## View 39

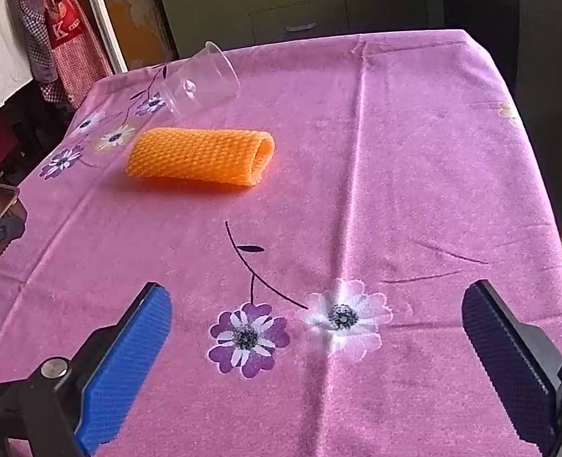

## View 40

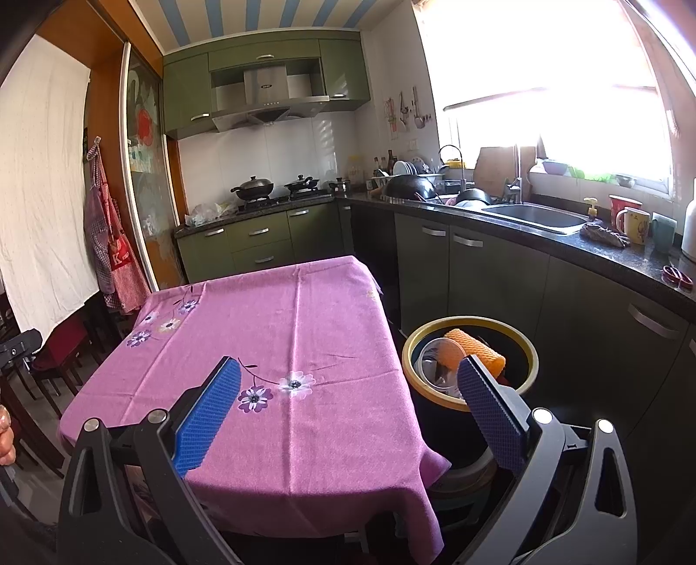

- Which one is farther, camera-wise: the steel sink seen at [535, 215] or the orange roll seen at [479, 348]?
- the steel sink
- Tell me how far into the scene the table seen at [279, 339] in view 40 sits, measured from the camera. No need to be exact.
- 0.43 m
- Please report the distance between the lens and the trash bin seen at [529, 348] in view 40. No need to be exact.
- 0.37 m
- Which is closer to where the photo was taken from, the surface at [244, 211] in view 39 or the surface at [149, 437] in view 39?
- the surface at [149, 437] in view 39
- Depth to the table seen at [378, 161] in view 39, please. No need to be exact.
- 0.30 m
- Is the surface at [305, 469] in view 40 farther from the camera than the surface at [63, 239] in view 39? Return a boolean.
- false
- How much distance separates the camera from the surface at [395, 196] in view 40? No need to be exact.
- 1.30 m
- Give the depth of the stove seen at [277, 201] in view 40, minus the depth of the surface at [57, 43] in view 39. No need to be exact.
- 0.92 m
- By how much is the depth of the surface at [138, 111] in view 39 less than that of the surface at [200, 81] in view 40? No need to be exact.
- 0.92 m
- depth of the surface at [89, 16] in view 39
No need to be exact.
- 1.11 m
